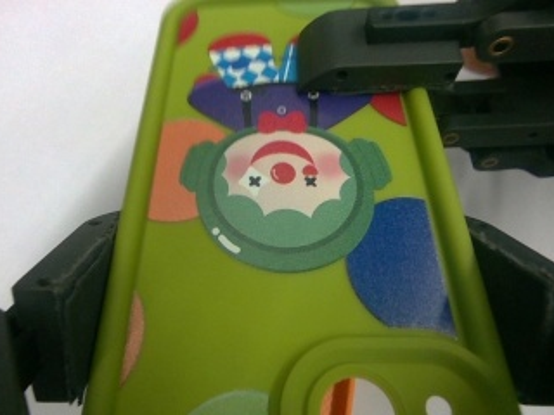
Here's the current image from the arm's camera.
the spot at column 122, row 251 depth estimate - 7.0 centimeters
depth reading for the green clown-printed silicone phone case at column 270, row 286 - 6.9 centimeters
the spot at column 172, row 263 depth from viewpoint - 7.0 centimeters
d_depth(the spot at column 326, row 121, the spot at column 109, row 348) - 2.4 centimeters
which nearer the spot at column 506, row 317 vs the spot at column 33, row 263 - the spot at column 506, row 317
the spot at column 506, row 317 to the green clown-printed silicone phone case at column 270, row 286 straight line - 4.2 centimeters
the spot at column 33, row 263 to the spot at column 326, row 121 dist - 16.5 centimeters
